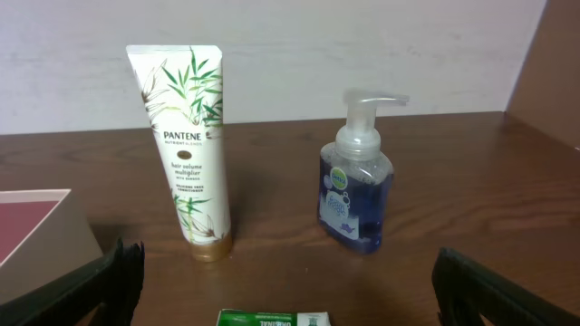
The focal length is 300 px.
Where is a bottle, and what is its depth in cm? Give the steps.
Pixel: (355, 166)
Opposite edges: (319, 162), (392, 176)
Apparent span = sqrt((392 - 319)^2 + (176 - 162)^2) = 74 px
Actual span ≈ 7.4 cm
Depth = focal length * actual span / apparent span = 300 * 7.4 / 74 = 30.0 cm
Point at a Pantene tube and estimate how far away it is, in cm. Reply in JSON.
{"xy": [178, 71], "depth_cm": 22.5}
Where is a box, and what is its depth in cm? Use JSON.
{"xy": [49, 244], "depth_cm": 23.6}
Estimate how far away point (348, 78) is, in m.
0.59
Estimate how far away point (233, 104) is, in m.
0.60
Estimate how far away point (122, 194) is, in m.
0.40
